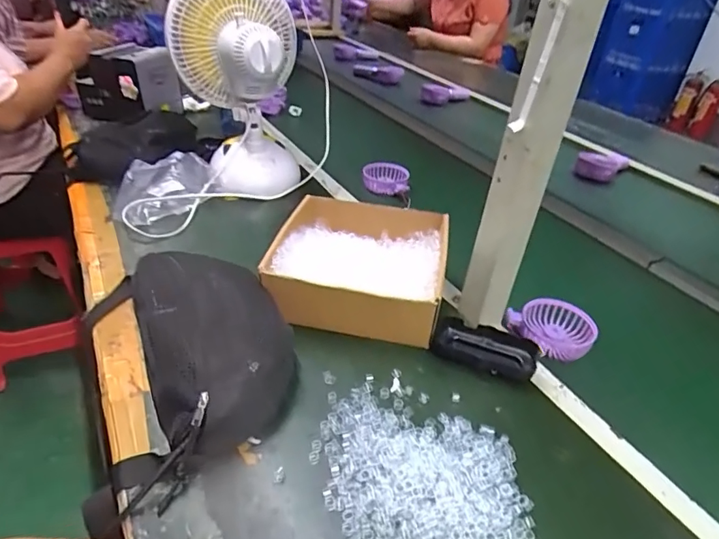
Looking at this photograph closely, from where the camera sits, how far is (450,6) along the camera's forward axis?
223.2 centimetres

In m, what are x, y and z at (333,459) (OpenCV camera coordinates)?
(-0.023, 0.167, 0.433)

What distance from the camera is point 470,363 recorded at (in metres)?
0.532

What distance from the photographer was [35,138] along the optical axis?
3.655ft

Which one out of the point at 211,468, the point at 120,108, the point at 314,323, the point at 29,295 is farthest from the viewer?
the point at 29,295

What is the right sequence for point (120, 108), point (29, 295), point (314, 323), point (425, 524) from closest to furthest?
1. point (425, 524)
2. point (314, 323)
3. point (120, 108)
4. point (29, 295)

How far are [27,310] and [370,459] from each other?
150.5 cm

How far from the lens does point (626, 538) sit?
0.394 metres

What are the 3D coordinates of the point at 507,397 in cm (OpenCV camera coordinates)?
(15.1, 13.1, 50.2)

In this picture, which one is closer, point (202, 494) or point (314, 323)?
point (202, 494)

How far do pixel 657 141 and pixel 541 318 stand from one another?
3.787ft

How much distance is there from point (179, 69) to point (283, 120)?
53.7cm

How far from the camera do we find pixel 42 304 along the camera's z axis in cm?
152.4

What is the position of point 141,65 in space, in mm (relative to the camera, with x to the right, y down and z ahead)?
(-459, -429, 1031)

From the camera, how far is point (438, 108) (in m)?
1.573

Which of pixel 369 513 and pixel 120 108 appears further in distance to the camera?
pixel 120 108

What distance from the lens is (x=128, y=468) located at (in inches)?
16.27

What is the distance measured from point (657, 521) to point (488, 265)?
280 mm

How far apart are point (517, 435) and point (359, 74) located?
57.30 inches

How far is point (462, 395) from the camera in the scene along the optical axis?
501 mm

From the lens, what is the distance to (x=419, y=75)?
5.429 ft

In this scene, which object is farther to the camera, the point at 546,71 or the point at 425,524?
the point at 546,71

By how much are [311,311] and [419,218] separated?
23.2cm
